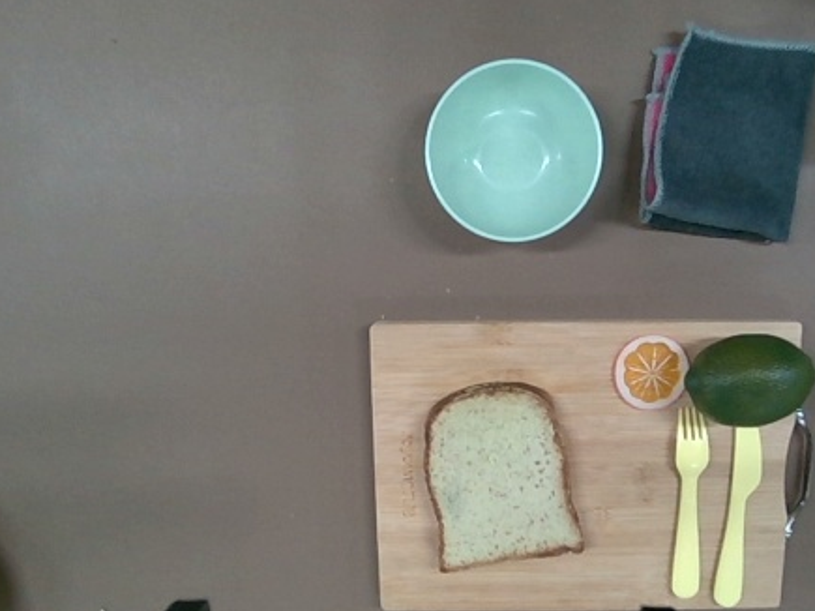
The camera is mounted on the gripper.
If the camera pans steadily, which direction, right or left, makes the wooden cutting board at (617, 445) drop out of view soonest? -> Left
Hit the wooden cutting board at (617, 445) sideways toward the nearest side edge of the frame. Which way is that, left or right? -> Right
